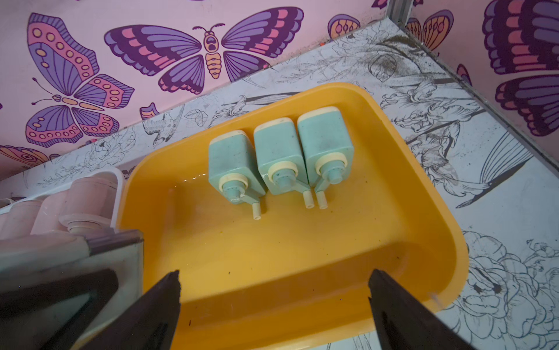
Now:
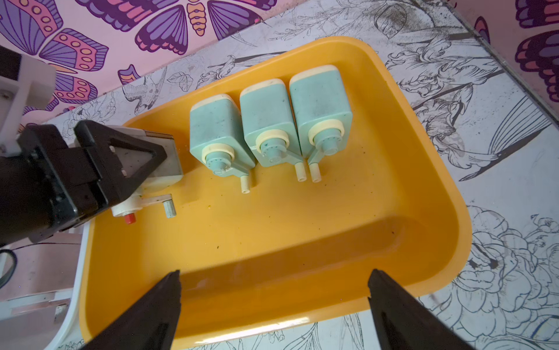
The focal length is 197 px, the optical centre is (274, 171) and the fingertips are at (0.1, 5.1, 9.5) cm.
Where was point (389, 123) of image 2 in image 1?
[387, 156]
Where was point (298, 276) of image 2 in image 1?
[307, 302]
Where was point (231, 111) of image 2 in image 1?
[246, 145]
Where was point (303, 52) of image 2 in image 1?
[308, 96]
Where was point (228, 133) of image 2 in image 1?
[243, 164]
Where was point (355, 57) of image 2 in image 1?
[354, 100]
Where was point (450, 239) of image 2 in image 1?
[450, 261]
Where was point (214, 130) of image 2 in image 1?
[231, 161]
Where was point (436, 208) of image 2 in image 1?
[435, 232]
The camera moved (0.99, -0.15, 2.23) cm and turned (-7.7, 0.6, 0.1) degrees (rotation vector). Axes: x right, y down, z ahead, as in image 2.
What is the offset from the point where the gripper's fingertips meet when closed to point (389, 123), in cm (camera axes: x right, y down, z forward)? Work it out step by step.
In image 1: (387, 156)
Lens distortion: small
Corrected for the turn = (387, 156) rotated by (7.7, -0.6, -0.1) degrees = (386, 129)
Parallax in y = 129 - 123 = 6 px, too small to triangulate
Depth ≈ 20.3 cm
Right of the camera ≈ 11.9 cm
Down from the camera ≈ -4.6 cm
From the fingertips = (right, down, depth) - fingertips = (11.9, -4.6, 20.3) - (0.1, 5.1, 9.5) = (11.8, -9.7, 10.8) cm
Between the fingers? no
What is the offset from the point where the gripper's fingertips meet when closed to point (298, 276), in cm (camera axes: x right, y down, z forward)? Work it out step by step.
In image 1: (307, 302)
Lens distortion: small
Corrected for the turn = (307, 302) rotated by (7.7, -0.6, -0.1) degrees = (303, 267)
Parallax in y = 267 - 276 = -9 px, too small to triangulate
Depth ≈ 21.5 cm
Right of the camera ≈ 2.6 cm
Down from the camera ≈ 10.7 cm
From the fingertips = (right, down, depth) - fingertips = (2.6, 10.7, 21.5) - (0.1, 5.1, 9.5) = (2.5, 5.6, 12.0) cm
Between the fingers? no
